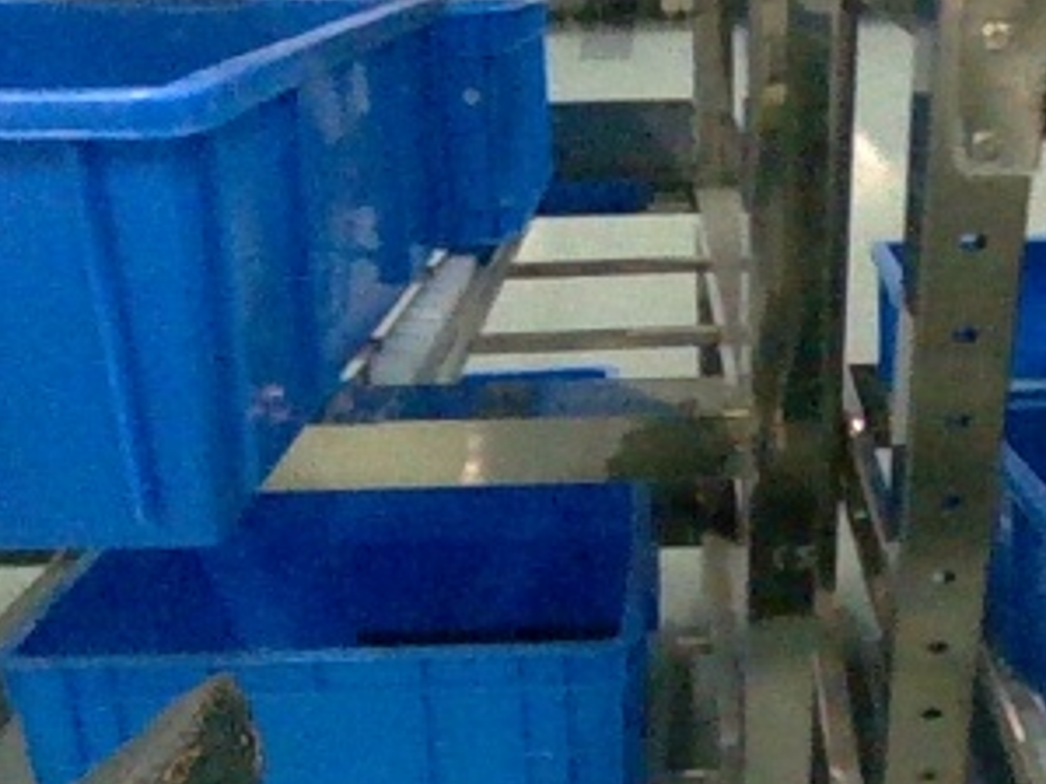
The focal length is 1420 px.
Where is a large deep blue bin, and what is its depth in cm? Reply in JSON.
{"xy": [379, 701], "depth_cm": 92.6}
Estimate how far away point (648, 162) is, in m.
1.31
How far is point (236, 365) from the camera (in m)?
0.53
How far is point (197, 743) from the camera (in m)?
0.09
